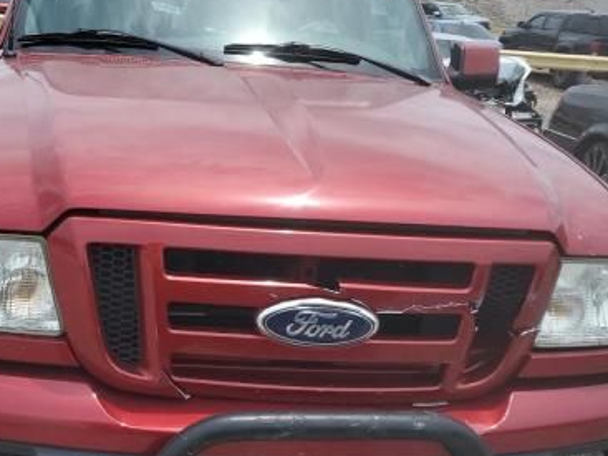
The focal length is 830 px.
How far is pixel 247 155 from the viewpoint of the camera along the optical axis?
74.9 inches

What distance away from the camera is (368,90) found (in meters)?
2.79

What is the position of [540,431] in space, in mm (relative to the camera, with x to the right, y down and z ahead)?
(542, 469, 1940)

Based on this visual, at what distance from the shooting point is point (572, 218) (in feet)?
6.63

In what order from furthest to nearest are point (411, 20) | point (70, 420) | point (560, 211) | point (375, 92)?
point (411, 20)
point (375, 92)
point (560, 211)
point (70, 420)

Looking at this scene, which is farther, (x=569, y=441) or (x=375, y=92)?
(x=375, y=92)

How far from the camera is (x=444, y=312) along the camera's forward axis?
1.83m

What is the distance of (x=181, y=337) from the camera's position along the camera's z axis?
1.74 meters

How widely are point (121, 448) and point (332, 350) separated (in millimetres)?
493

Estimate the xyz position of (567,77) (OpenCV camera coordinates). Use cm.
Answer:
(585, -336, 1900)

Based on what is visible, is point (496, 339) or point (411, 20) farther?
point (411, 20)

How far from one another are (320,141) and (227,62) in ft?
3.13

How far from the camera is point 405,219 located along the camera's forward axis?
1.78 metres

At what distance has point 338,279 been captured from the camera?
1758 millimetres

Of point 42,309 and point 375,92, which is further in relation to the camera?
point 375,92

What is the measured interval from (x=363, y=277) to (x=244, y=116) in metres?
0.64

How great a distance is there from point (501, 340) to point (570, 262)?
9.7 inches

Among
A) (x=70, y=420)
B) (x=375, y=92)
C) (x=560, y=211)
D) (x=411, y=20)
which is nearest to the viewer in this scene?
(x=70, y=420)

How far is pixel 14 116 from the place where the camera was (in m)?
2.12

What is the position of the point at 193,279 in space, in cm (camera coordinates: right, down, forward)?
(-23, 11, 169)

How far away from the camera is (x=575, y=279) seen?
6.57 ft

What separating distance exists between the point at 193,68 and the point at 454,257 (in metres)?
1.31

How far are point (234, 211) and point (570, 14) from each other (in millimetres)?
20958
